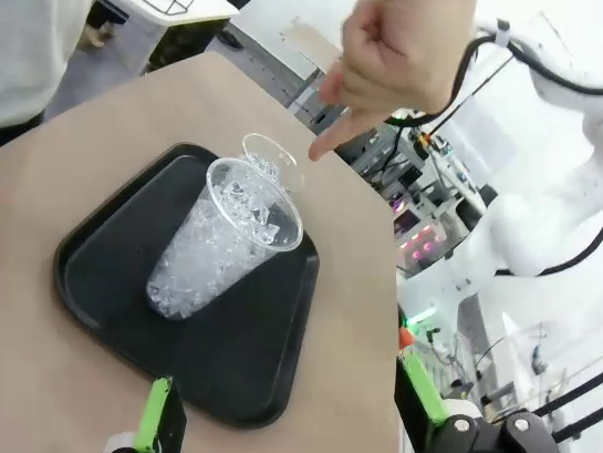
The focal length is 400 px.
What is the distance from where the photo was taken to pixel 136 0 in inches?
29.50

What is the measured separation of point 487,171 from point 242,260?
91.03 inches

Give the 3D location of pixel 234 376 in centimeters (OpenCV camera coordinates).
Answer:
(-6.7, 14.7, 37.2)

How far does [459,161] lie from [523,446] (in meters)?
2.645

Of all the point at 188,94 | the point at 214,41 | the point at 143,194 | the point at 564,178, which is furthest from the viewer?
the point at 214,41

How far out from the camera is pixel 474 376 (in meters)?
1.052

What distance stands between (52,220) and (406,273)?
308.3cm

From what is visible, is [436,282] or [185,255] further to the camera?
[436,282]

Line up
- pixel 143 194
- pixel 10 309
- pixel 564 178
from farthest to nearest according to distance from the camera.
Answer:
1. pixel 564 178
2. pixel 143 194
3. pixel 10 309

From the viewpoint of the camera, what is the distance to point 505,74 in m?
3.764

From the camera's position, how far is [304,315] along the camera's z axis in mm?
490

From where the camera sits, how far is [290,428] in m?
0.379

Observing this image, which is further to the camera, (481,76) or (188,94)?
(481,76)

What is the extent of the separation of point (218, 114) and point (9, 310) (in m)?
0.511

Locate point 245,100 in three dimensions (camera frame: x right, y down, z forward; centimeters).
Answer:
(-11.5, -26.3, 79.8)

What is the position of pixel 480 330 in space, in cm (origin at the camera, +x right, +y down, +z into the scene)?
(167.1, 93.5, 336.5)

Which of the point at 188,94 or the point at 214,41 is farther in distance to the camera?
the point at 214,41

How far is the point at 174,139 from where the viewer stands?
0.547m

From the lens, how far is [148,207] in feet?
1.412

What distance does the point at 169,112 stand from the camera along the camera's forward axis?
1.902 feet

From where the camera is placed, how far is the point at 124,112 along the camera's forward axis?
1.649 feet

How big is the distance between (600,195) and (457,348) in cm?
61.4

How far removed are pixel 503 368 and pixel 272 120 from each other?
3.263 ft
